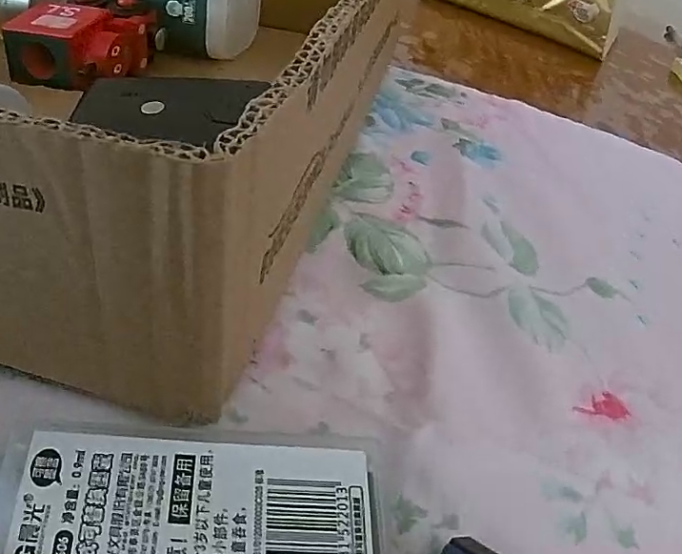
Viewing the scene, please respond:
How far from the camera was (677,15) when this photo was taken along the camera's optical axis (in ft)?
3.73

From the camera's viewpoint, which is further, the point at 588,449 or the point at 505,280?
the point at 505,280

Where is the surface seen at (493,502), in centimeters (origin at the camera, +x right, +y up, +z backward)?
(3.9, -5.4, -16.7)

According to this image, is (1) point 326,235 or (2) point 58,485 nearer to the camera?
(2) point 58,485

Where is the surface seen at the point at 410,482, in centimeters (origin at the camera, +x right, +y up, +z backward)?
(1.8, -4.9, -16.8)

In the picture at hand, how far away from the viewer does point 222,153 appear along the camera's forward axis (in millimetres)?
120

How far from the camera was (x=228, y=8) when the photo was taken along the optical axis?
0.921 ft

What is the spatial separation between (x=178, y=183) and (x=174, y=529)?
71mm

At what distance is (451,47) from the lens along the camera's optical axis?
0.40 metres

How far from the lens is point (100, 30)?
0.26m

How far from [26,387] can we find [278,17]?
24.4 cm

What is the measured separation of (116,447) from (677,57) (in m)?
0.51

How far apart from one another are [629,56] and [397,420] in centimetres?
39.0

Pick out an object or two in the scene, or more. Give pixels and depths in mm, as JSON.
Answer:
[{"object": "white label", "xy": [192, 545], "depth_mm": 136}]

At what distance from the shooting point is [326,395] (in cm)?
18.5

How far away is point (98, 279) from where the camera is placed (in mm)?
137

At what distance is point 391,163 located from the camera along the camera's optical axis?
0.28 metres
